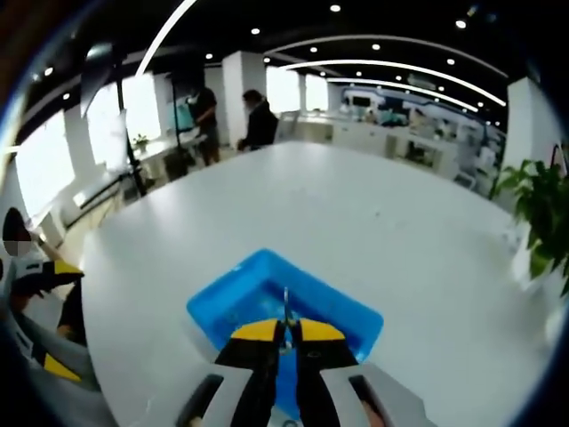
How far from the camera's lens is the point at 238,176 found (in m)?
0.608

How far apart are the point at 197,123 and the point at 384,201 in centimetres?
220.7

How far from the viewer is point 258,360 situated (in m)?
0.061

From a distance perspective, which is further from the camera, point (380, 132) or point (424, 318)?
point (380, 132)

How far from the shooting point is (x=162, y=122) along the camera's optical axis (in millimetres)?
2841

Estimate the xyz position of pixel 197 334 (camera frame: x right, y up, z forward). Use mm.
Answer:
(-111, -136, 189)

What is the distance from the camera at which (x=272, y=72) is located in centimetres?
355.6

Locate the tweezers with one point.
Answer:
[286,308]

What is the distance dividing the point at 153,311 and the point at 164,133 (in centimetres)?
419.9

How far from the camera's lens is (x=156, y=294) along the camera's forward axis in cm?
23.3

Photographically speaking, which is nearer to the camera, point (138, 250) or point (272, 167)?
point (138, 250)

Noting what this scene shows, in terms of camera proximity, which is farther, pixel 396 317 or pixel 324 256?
pixel 324 256

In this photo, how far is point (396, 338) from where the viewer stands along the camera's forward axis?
0.173 m

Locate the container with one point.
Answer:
[240, 308]

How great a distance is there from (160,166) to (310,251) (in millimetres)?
2649

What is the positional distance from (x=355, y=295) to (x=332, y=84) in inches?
255.84

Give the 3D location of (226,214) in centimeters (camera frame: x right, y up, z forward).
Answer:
(-13.7, 2.6, 41.1)

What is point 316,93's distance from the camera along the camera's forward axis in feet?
15.463

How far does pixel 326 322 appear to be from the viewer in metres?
0.202
